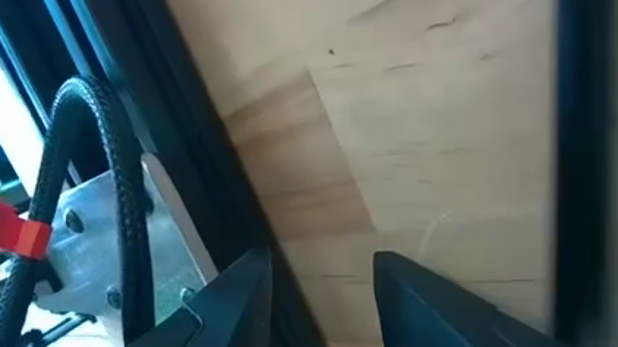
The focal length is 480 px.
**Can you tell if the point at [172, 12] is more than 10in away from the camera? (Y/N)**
N

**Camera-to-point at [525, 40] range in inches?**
3in

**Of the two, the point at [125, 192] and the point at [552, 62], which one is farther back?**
The point at [125, 192]

